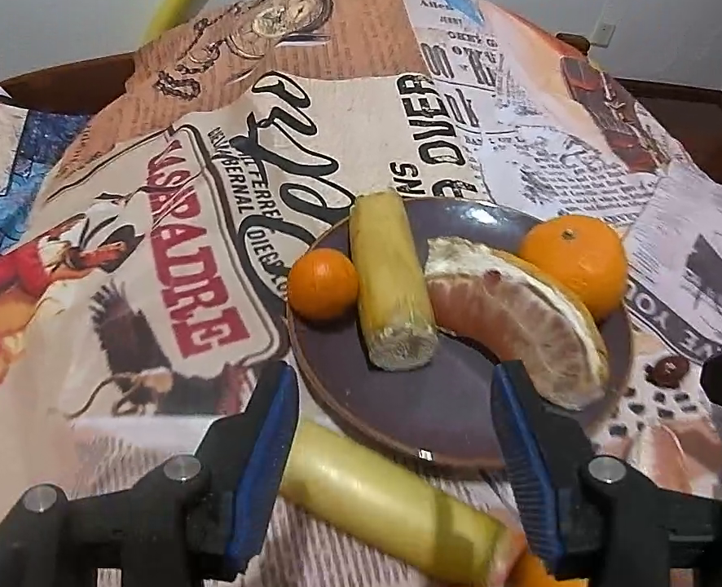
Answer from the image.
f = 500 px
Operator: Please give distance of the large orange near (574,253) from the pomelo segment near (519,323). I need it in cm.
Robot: 5.1 centimeters
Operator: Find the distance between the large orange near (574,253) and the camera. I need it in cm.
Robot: 25.1 centimeters
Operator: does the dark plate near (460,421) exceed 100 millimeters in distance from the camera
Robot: yes
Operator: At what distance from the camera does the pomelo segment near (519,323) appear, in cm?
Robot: 24.2 centimeters
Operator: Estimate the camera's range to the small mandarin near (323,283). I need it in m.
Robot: 0.251 meters
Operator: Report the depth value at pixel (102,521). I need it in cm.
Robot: 7.0 centimeters
